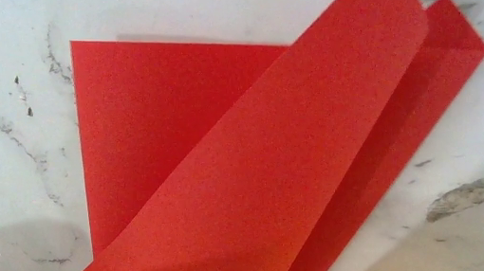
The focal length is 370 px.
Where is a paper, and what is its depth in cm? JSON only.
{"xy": [227, 153], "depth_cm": 8.0}
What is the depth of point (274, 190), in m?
0.07
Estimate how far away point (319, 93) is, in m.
0.07
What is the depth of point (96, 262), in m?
0.10
